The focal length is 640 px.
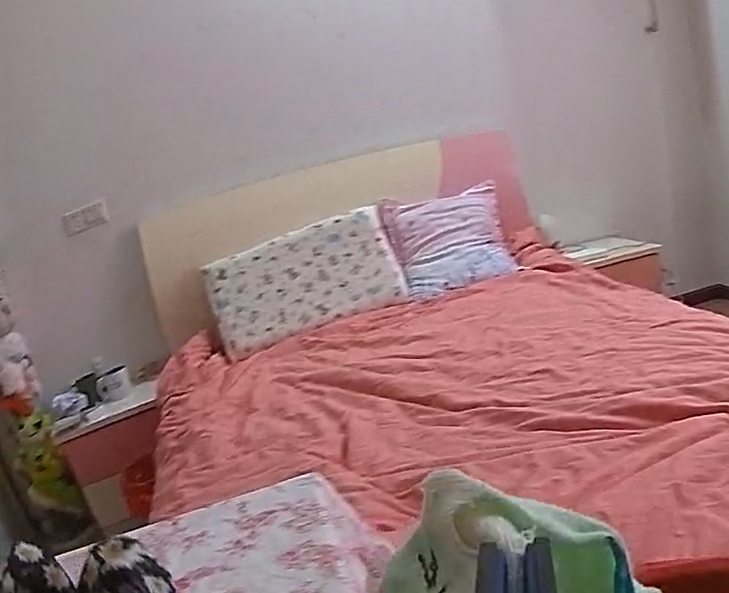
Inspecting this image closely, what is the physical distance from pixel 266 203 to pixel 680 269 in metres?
2.013

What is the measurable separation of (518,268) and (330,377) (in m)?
0.943

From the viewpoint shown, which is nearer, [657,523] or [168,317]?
[657,523]

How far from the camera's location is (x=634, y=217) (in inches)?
110.32

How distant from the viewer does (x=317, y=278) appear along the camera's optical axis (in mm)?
2214

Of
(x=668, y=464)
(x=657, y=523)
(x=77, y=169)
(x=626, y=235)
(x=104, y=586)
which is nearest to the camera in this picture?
(x=104, y=586)

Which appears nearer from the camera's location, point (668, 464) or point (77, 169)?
point (668, 464)

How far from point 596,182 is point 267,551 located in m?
2.626

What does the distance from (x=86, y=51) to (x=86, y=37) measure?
0.058 meters

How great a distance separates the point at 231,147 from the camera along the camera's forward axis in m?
2.374

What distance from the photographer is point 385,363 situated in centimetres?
169.6

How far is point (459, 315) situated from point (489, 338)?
0.873 ft

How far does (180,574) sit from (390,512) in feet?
1.688

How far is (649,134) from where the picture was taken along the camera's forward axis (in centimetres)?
276.7

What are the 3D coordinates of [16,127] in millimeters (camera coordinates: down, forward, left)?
(-699, 2166, 1387)

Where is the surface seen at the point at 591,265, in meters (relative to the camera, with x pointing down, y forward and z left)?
(-0.133, 2.323, -0.857)

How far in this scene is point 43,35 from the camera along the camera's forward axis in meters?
2.141

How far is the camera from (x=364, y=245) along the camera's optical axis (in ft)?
7.477

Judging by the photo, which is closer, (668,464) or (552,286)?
(668,464)

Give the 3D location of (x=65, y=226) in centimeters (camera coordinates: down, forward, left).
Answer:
(-30.8, 226.3, 116.3)

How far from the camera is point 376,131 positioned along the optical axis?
2.487 m

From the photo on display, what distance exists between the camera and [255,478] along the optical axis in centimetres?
120.9

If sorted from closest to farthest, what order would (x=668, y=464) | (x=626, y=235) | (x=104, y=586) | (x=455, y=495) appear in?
(x=455, y=495)
(x=104, y=586)
(x=668, y=464)
(x=626, y=235)
